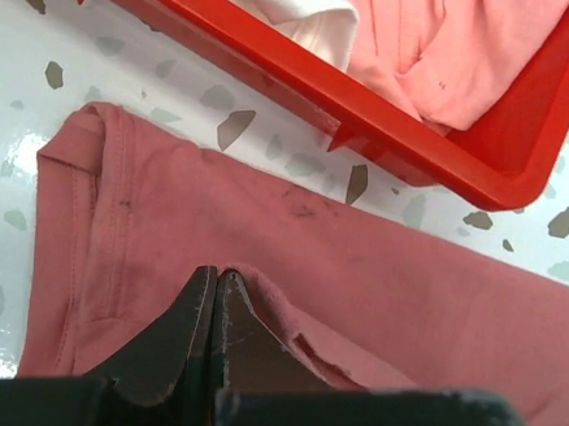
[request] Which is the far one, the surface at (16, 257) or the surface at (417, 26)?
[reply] The surface at (417, 26)
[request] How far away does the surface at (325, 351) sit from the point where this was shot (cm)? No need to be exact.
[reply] 25 cm
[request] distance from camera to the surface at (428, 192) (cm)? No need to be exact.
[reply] 29 cm
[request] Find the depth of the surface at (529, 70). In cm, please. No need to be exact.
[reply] 25 cm
